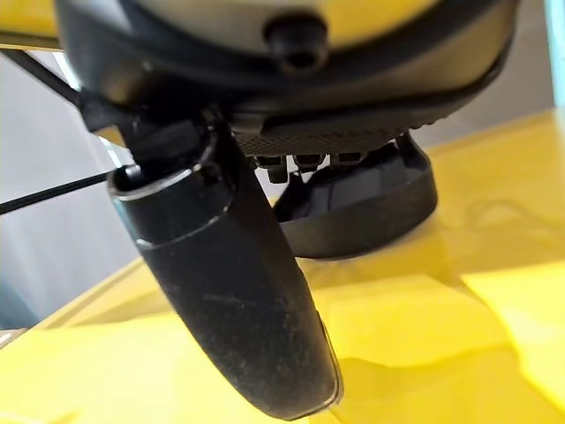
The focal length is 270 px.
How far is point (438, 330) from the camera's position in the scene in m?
0.115

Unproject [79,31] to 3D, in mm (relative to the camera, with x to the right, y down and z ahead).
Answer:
(-34, -32, 45)

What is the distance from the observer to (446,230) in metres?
0.180

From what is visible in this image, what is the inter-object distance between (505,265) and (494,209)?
6.3 cm

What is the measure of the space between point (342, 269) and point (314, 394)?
0.123 metres

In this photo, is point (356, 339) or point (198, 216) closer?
point (198, 216)

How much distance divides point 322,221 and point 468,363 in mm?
112

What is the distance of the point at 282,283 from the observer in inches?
2.37

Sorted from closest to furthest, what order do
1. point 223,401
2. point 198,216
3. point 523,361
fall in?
point 198,216
point 523,361
point 223,401

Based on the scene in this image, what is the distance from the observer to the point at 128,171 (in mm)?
56

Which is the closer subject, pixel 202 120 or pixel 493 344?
pixel 202 120

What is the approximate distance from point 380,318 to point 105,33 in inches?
5.61

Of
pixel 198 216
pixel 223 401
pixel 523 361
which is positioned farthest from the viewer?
pixel 223 401

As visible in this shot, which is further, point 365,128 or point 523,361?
point 523,361

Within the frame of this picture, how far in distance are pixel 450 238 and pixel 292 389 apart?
0.495 ft

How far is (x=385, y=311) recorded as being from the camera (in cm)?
13.5

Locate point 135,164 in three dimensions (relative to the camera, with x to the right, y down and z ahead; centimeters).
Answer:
(-3.1, -1.1, 5.6)

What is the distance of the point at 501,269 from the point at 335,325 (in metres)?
0.086

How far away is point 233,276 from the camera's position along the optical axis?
5.6 cm

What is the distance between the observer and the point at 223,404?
124 millimetres

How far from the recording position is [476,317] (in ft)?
0.373

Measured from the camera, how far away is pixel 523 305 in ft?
0.361

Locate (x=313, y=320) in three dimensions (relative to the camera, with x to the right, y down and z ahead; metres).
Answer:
(0.008, 0.026, 0.068)
